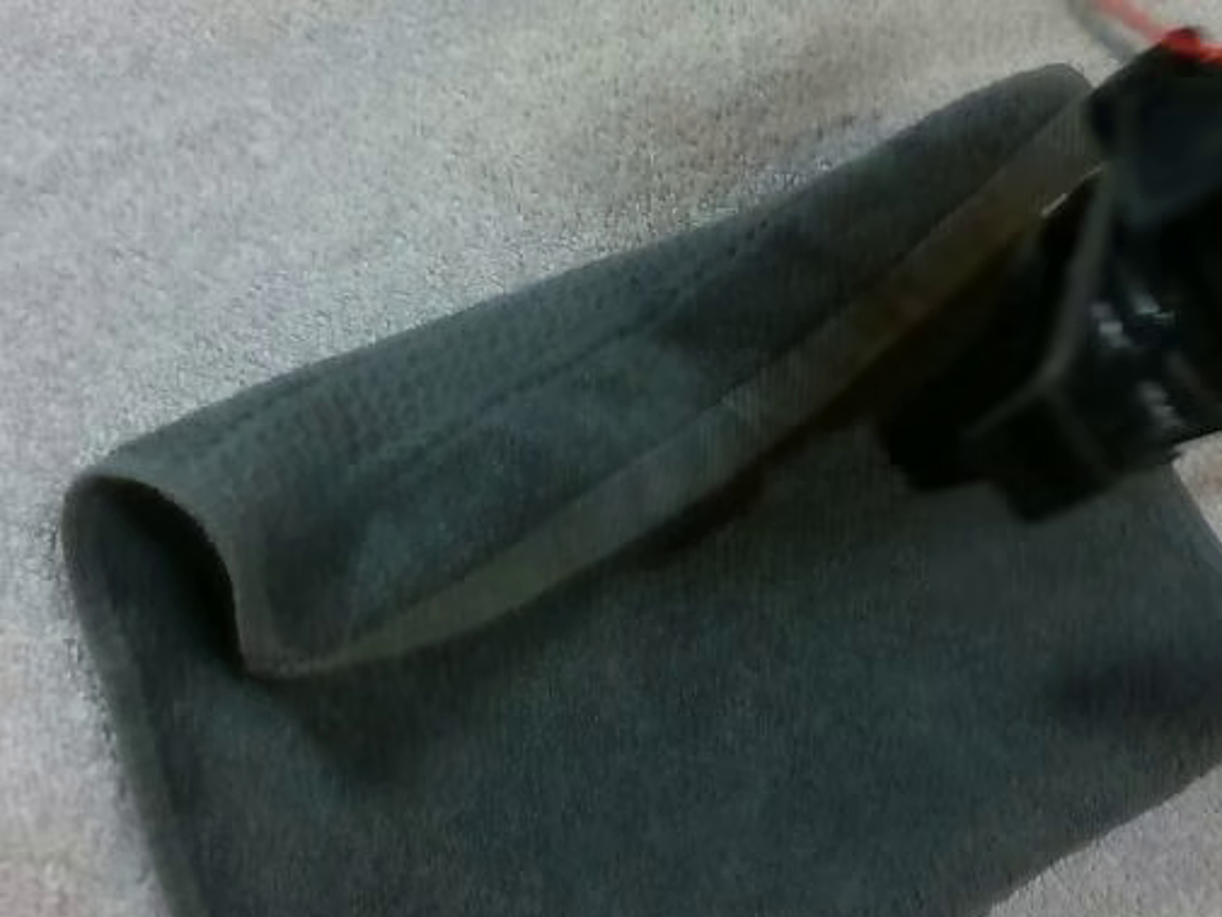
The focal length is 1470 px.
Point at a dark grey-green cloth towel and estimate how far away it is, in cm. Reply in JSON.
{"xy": [545, 799], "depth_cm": 34.0}
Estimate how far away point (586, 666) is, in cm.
35.2
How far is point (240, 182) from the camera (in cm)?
36.0
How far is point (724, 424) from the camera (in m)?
0.365
